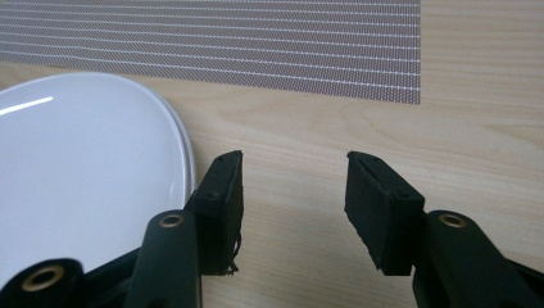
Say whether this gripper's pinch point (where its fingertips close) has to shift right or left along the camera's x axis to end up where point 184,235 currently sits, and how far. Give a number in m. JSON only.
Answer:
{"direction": "left", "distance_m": 0.029}

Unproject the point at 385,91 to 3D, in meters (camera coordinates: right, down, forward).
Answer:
(0.073, -0.039, 0.177)

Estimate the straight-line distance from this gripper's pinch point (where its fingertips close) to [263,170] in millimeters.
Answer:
51

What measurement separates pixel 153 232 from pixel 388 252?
0.058 m

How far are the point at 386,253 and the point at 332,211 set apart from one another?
74 mm

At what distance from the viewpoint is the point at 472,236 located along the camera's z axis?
6.1cm

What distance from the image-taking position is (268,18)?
0.233 m

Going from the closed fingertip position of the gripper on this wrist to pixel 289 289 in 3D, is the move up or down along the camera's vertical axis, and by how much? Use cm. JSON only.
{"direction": "down", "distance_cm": 5.6}

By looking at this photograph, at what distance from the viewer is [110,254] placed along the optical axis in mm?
146

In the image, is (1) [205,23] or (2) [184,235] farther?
(1) [205,23]

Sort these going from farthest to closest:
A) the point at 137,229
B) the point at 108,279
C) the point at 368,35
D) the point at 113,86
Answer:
the point at 368,35 → the point at 113,86 → the point at 137,229 → the point at 108,279

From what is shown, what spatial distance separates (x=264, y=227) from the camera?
0.145 meters

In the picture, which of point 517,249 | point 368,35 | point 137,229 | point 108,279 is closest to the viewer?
point 108,279

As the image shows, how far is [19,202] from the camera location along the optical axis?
0.561 feet

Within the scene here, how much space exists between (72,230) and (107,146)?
5.3 cm

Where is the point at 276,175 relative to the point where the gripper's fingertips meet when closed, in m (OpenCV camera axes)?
(-0.006, 0.006, 0.047)

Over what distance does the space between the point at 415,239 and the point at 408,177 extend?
3.42 inches

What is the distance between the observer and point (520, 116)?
0.156m

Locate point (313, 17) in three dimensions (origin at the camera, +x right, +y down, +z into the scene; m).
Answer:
(0.034, -0.111, 0.226)

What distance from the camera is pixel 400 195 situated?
0.225ft

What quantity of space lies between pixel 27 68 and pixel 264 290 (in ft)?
0.923

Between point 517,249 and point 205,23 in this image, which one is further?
point 205,23

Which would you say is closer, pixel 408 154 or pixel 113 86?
pixel 408 154

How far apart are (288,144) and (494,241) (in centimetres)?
11.1

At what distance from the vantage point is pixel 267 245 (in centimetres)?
14.0

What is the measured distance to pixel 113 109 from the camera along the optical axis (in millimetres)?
182

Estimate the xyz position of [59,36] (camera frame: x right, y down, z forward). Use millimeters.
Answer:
(-204, -113, 267)
